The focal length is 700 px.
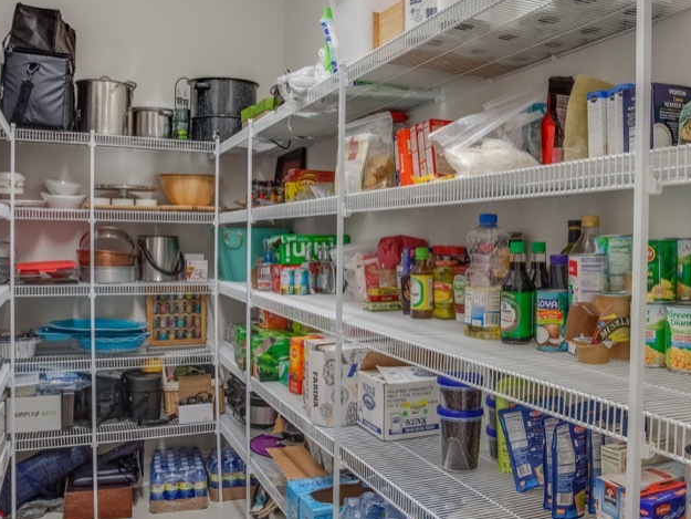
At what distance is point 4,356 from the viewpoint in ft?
11.5

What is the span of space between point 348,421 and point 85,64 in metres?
2.69

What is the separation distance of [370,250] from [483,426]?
31.4 inches

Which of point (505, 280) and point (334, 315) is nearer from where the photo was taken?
point (505, 280)

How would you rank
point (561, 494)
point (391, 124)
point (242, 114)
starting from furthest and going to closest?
point (242, 114) → point (391, 124) → point (561, 494)

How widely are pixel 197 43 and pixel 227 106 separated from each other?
593mm

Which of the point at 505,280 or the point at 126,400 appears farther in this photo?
the point at 126,400

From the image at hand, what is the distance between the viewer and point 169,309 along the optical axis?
4.03m

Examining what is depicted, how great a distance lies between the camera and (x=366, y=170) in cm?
226

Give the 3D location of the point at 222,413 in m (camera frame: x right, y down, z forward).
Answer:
(-0.66, 0.83, 3.91)

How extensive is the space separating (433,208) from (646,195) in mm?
1479

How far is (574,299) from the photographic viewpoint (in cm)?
147

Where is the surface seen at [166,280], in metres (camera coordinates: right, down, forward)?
(-0.97, 0.11, 3.91)

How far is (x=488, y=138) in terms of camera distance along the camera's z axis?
1633 millimetres

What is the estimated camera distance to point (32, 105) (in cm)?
345

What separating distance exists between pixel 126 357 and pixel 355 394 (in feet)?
6.06

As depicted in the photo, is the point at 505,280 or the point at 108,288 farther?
the point at 108,288

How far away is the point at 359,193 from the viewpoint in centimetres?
203

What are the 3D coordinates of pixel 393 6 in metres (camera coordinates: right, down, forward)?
(0.14, -0.74, 2.02)

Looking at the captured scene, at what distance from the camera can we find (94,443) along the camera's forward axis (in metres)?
3.59

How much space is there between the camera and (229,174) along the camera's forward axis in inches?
168

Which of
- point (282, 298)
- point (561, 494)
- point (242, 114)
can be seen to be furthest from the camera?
point (242, 114)

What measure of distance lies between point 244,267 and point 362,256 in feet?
4.55
